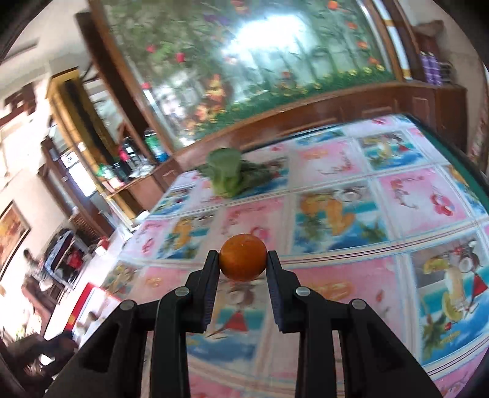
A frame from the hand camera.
the small round orange fruit at pixel (243, 253) width (real): 0.03m.
the small round orange fruit at pixel (243, 253) range from camera: 0.11m.
